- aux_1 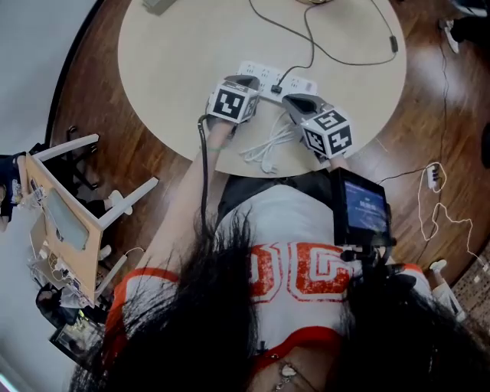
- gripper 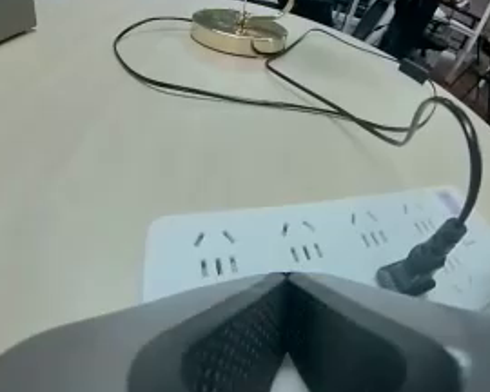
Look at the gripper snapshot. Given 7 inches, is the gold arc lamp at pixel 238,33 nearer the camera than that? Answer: No.
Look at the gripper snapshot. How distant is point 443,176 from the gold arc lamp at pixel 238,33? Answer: Around 11.7 inches.
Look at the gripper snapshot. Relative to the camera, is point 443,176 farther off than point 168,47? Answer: No.
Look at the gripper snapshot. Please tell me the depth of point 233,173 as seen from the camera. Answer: Around 7.0 inches.
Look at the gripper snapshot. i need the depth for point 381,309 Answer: Around 2.8 inches.
